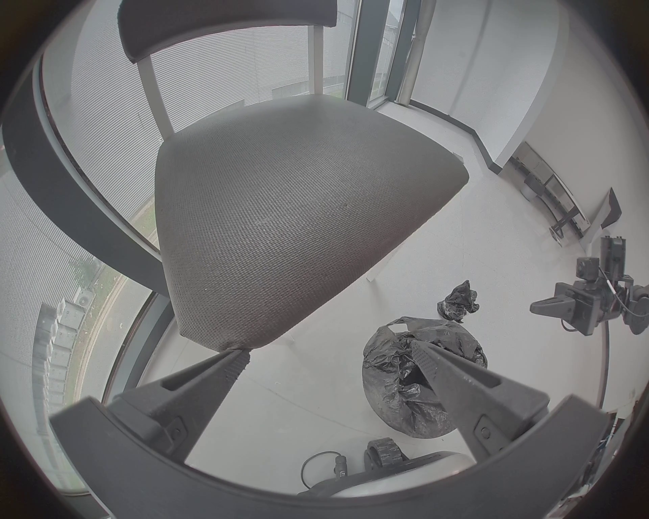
* **foreground pick, pixel (275,396) vs pixel (183,192):** pixel (183,192)
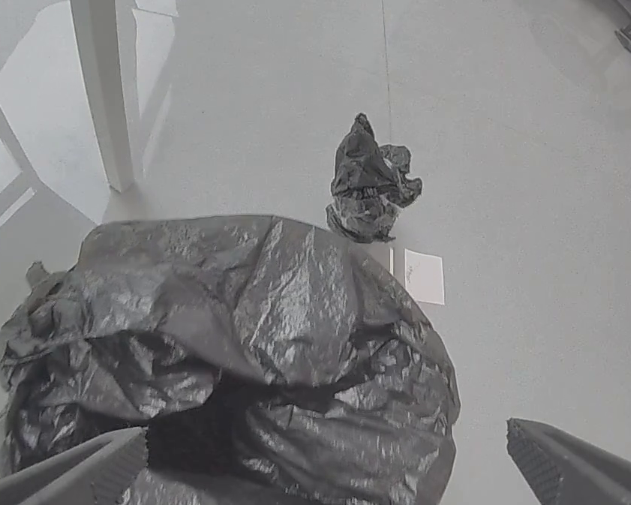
* **foreground pick, pixel (293,382) vs pixel (613,166):** pixel (293,382)
